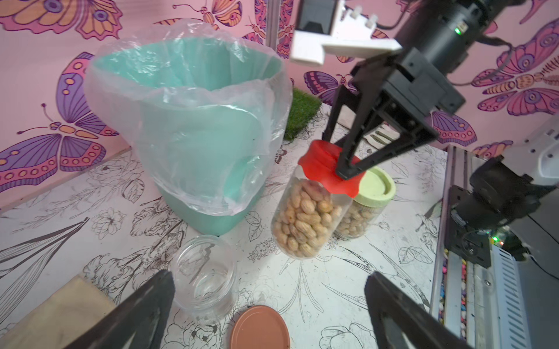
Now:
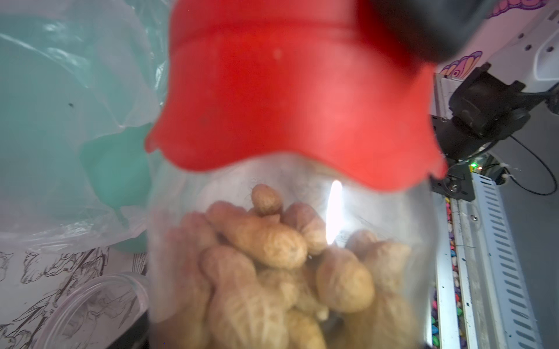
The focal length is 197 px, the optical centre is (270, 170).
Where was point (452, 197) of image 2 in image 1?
[468, 260]
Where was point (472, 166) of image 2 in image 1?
[493, 239]
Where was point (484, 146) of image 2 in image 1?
[502, 221]
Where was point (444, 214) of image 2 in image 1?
[458, 273]
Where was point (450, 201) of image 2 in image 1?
[466, 263]
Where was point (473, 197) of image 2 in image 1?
[489, 265]
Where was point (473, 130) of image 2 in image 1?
[492, 206]
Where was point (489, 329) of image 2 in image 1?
out of view
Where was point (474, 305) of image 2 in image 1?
out of view
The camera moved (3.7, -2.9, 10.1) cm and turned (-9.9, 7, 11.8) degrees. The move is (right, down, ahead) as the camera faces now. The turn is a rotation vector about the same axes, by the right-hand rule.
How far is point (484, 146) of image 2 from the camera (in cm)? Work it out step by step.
Match in image 1: (502, 221)
Lens distortion: small
With the camera's turn undone = (502, 221) rotated by (9.9, -7, -11.8) degrees = (451, 143)
Disparity in x = 451 - 484 = -33 px
Pixels from centre = 451 - 270 = 181 px
Depth = (focal length × move right - pixels from centre × move ahead) / disparity = (197 × 3.7 - 181 × 10.1) / (-33) = (728.9 - 1828.1) / (-33) = -1099.2 / (-33) = 33.3 cm
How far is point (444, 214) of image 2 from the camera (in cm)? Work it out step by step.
Match in image 1: (458, 273)
Lens distortion: small, but non-square pixels can throw off triangulation
Depth ≈ 32.2 cm
